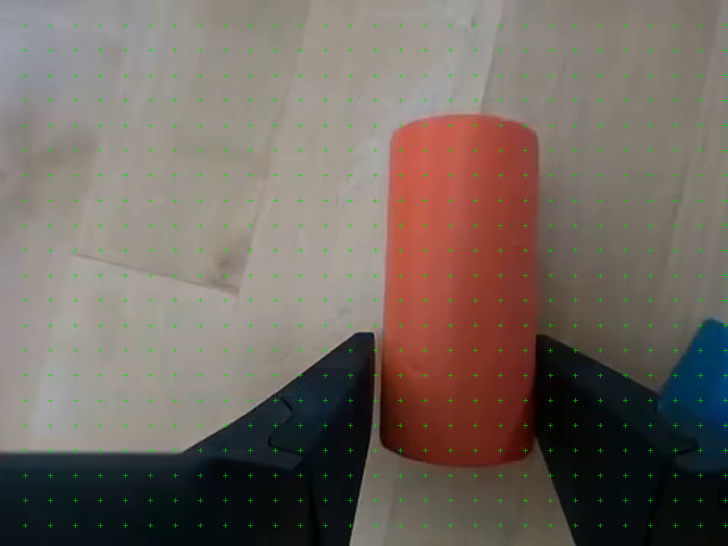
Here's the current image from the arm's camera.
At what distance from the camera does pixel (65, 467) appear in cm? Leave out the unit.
3.7
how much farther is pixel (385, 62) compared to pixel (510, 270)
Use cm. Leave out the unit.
2.6
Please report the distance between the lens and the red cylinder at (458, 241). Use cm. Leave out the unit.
8.0
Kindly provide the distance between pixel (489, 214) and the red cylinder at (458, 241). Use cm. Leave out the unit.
0.7
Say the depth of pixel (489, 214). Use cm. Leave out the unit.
8.0
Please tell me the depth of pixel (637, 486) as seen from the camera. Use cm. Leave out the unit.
6.1
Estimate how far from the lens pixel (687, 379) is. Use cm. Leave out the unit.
8.6
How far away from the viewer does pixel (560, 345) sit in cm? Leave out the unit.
9.4
